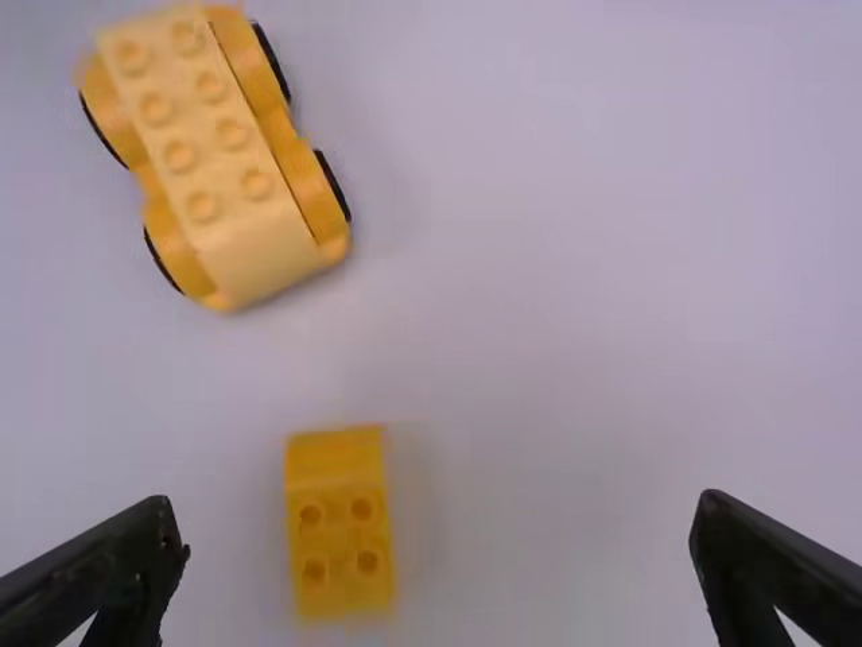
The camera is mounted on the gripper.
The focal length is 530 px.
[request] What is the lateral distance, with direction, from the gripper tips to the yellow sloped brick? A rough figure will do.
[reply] Left: 29 mm.
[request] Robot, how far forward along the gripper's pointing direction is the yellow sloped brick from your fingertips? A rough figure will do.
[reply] Around 47 mm.
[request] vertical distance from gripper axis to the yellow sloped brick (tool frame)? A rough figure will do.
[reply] Down: 51 mm.
